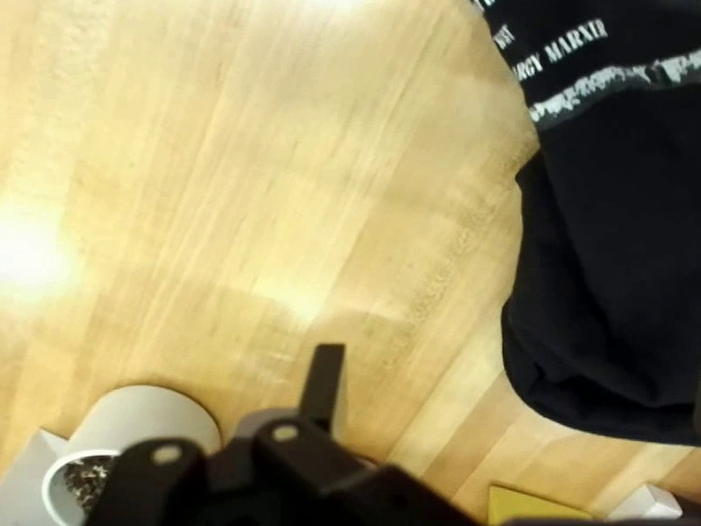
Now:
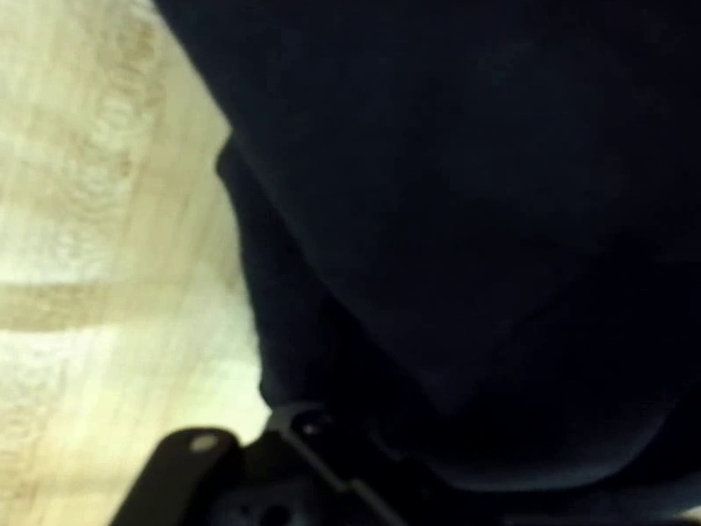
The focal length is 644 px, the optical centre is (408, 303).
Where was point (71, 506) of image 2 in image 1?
[425, 366]
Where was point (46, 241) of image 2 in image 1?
[459, 237]
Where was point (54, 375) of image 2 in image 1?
[441, 296]
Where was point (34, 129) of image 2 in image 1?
[470, 194]
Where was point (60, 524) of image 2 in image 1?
[417, 374]
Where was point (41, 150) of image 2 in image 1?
[469, 202]
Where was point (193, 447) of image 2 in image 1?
on the gripper
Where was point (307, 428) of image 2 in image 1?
on the gripper
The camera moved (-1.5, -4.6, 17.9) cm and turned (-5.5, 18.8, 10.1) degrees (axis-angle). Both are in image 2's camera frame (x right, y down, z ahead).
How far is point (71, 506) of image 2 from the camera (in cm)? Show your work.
Same point in image 1: (425, 366)
Lens distortion: small
Without the rotation = (425, 366) rotated by (5.5, -18.8, -10.1) degrees = (215, 320)
Parallax in y = 320 − 506 = -186 px
Pixels from centre = 320 − 303 = 17 px
Depth = (focal length × move down − pixels from centre × move ahead) ÷ parallax = (644 × (-4.6) − 17 × 17.9) ÷ (-186) = (-2962.4 − 304.3) ÷ (-186) = -3266.7 ÷ (-186) = 17.6 cm
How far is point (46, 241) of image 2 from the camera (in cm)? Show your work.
Same point in image 1: (459, 237)
Lens distortion: small
Without the rotation = (459, 237) rotated by (5.5, -18.8, -10.1) degrees = (225, 181)
Parallax in x = 225 − 46 = 179 px
Pixels from centre = 225 − 408 = -183 px
Depth = (focal length × move right − pixels from centre × move ahead) ÷ parallax = (644 × (-1.5) − (-183) × 17.9) ÷ 179 = (-966 − (-3275.7)) ÷ 179 = 2309.7 ÷ 179 = 12.9 cm
